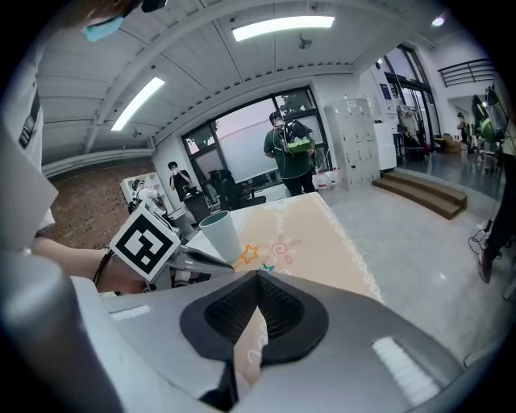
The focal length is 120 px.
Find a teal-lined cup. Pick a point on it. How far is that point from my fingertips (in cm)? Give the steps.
Where the fingertips would meet: pixel (250, 265), depth ≈ 10.7 cm
Teal-lined cup: pixel (219, 231), depth ≈ 26.3 cm
Ahead = object depth - fingertip depth = 26.3 - 10.7 = 15.6 cm
Right of the fingertips ≈ -7.9 cm
Down from the fingertips ≈ -0.1 cm
Total distance = √(ahead² + right² + down²) = √(15.6² + (-7.9)² + (-0.1)²) = 17.5 cm
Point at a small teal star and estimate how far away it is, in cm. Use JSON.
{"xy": [264, 266], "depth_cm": 25.9}
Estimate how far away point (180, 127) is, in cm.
232.5
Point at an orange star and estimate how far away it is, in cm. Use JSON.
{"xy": [248, 254], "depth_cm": 31.9}
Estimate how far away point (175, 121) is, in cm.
224.7
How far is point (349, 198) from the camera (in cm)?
187.2
